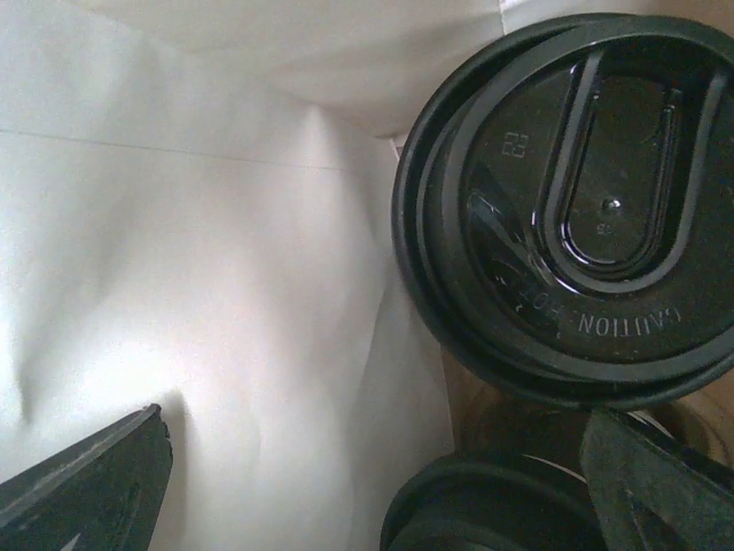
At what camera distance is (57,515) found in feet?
0.207

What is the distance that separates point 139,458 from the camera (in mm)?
83

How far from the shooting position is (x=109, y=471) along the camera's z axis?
0.074m

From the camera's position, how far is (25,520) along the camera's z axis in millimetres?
58

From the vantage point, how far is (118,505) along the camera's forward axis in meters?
0.080

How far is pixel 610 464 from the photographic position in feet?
0.271

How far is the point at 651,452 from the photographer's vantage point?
71mm

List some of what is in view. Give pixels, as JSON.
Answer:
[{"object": "round black lid", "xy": [575, 208]}]

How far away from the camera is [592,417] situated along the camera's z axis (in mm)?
90
